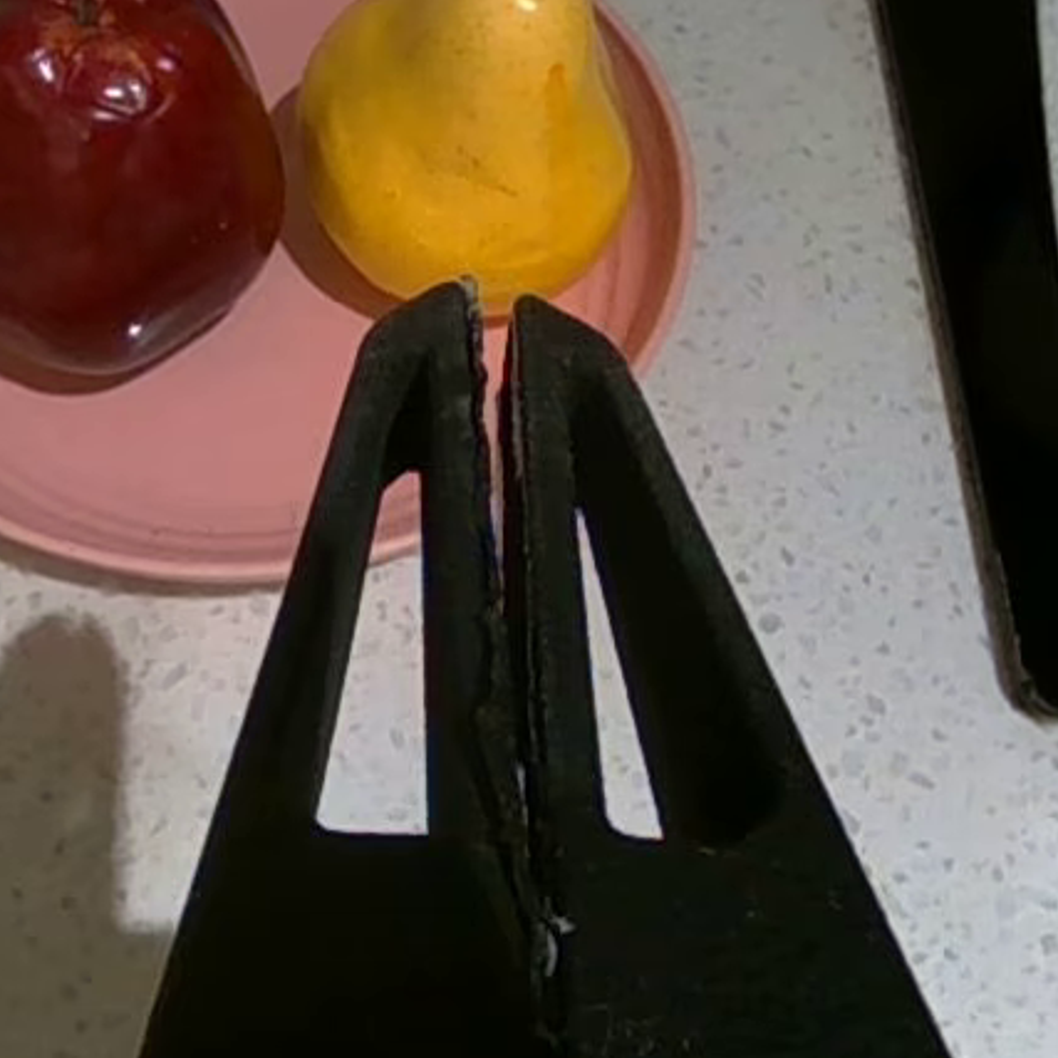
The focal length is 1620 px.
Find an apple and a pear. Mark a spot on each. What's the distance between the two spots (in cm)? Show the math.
Apple: pixel (95, 182), depth ~ 30.4 cm
Pear: pixel (459, 112), depth ~ 31.8 cm
Gap across the image ~ 7.1 cm
Depth gap = 31.8 - 30.4 = 1.4 cm
Straight-line distance = sqrt(gap across the image**2 + depth gap**2) = sqrt(7.1**2 + 1.4**2) = 7.2 cm
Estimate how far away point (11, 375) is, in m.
0.362
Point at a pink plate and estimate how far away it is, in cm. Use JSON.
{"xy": [139, 479], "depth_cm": 35.0}
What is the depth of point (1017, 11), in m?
0.430
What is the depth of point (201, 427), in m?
0.357
